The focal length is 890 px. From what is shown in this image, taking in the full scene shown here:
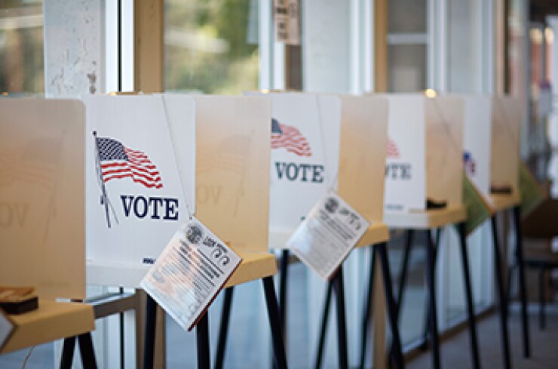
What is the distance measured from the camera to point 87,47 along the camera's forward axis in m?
2.35

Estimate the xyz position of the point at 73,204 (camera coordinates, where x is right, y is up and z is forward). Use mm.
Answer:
(-381, -36, 1655)

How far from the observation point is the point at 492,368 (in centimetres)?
408

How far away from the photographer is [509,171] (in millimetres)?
3988

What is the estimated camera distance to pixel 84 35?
2336 millimetres

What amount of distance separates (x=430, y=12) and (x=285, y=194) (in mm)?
2483

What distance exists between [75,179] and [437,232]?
245 centimetres

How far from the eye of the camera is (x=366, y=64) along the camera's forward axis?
3836mm

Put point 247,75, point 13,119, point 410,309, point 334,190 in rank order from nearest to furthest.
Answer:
1. point 13,119
2. point 334,190
3. point 247,75
4. point 410,309

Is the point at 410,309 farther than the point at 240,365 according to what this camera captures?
Yes

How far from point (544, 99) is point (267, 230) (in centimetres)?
652

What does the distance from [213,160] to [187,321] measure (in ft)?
1.42

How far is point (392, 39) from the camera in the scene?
4188 millimetres

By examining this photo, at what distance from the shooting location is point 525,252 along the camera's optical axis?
5.15 metres

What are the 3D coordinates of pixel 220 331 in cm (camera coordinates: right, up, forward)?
(-18, -44, 269)

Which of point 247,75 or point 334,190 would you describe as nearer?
point 334,190

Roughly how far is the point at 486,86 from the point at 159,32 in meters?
3.49

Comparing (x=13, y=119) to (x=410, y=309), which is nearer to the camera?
(x=13, y=119)

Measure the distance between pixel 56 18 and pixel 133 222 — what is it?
676 mm

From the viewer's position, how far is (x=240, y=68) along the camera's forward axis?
310 centimetres

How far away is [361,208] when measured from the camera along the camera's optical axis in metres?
2.57

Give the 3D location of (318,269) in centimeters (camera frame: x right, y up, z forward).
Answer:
(10, -21, 220)

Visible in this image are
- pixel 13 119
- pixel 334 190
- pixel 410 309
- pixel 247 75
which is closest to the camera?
pixel 13 119
